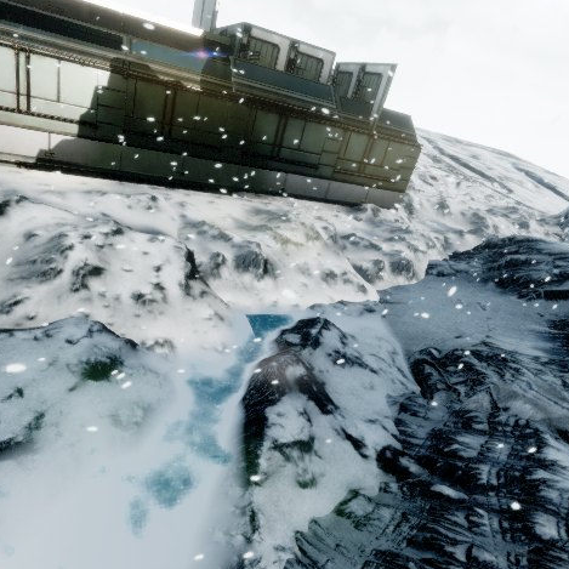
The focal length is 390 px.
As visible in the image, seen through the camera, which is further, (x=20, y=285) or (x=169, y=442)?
(x=20, y=285)

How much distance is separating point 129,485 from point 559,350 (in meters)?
8.00

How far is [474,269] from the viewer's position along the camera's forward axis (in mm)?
12198

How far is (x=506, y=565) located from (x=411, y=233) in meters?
10.9

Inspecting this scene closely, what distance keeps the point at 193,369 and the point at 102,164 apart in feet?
24.5

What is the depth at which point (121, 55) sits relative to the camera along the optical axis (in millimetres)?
10057

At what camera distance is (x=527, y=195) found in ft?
105

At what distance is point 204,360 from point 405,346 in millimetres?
4314

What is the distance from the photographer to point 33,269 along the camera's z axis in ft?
20.1

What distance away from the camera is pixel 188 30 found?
12615 mm

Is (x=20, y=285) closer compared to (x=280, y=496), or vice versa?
(x=280, y=496)

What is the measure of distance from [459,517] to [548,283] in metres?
8.94

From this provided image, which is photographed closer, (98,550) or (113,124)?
(98,550)

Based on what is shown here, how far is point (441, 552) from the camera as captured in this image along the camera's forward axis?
371cm

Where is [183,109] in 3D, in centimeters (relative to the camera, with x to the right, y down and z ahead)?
(-292, -501, 1083)

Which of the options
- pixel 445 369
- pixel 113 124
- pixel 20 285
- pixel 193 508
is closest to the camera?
pixel 193 508

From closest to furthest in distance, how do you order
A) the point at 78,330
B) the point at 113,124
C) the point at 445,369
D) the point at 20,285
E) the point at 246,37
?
the point at 78,330, the point at 20,285, the point at 445,369, the point at 113,124, the point at 246,37

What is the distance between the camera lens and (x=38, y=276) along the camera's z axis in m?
6.06

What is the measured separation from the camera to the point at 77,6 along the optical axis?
34.8ft

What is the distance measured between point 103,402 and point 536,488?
4.89m

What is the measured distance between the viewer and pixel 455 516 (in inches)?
160

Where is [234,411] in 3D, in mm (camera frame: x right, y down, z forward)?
(-726, 1802, 5476)

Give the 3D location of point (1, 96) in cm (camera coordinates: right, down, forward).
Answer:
(-693, -461, 881)
